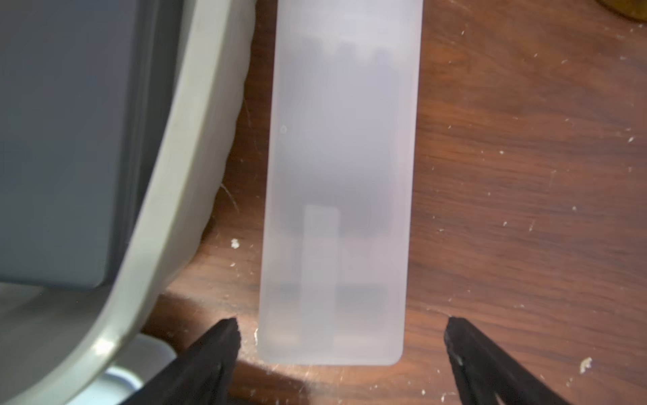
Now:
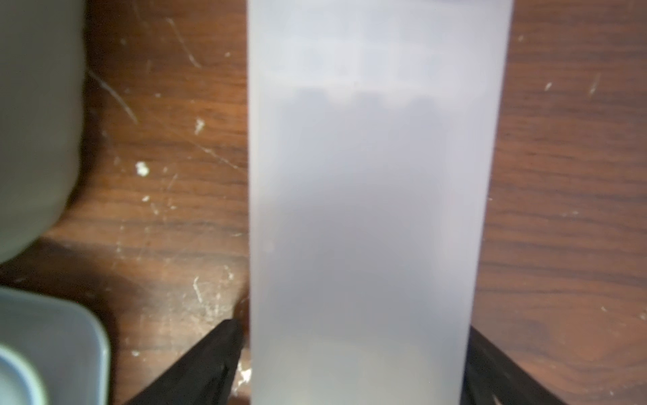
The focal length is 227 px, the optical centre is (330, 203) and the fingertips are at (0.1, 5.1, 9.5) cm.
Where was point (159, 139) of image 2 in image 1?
[252, 225]
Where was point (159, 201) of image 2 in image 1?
[242, 267]
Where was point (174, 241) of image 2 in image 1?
[244, 298]
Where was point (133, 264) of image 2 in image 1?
[210, 312]
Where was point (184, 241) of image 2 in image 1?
[251, 298]
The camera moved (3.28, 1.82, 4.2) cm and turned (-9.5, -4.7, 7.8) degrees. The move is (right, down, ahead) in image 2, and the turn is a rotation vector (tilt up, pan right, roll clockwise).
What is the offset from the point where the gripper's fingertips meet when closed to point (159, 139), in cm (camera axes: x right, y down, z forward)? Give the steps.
Match in image 1: (252, 225)
Lens distortion: small
With the camera's turn undone = (252, 225) rotated by (9.5, 4.7, -7.8) degrees = (274, 196)
Disparity in x = 274 - 159 = 115 px
Pixels from centre = 274 - 330 = -56 px
Depth = (focal length * move right - pixels from centre * move ahead) / disparity = (227 * 3.28 - (-56) * 4.2) / 115 = (744.56 - (-235.2)) / 115 = 979.76 / 115 = 8.5 cm
Right of the camera: about -6.5 cm
Down from the camera: about -2.2 cm
Offset = (right, down, depth) - fingertips = (-6.5, -2.2, 8.5) - (0.1, 5.1, 9.5) = (-6.6, -7.3, -1.0) cm
Would the fingertips close on that exact spot? no
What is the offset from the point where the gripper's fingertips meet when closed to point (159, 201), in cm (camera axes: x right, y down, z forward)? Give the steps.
Match in image 1: (242, 267)
Lens distortion: small
With the camera's turn undone = (242, 267) rotated by (9.5, 4.7, -7.8) degrees = (272, 236)
Disparity in x = 272 - 159 = 113 px
Pixels from centre = 272 - 330 = -58 px
Depth = (focal length * move right - pixels from centre * move ahead) / disparity = (227 * 3.28 - (-58) * 4.2) / 113 = (744.56 - (-243.6)) / 113 = 988.16 / 113 = 8.7 cm
Right of the camera = (x - centre x) * depth / focal length = (159 - 330) * 8.7 / 227 = -6.6 cm
Down from the camera = (y - centre y) * depth / focal length = (201 - 203) * 8.7 / 227 = -0.1 cm
Offset = (right, down, depth) - fingertips = (-6.6, -0.1, 8.7) - (0.1, 5.1, 9.5) = (-6.7, -5.2, -0.8) cm
Would the fingertips close on that exact spot? no
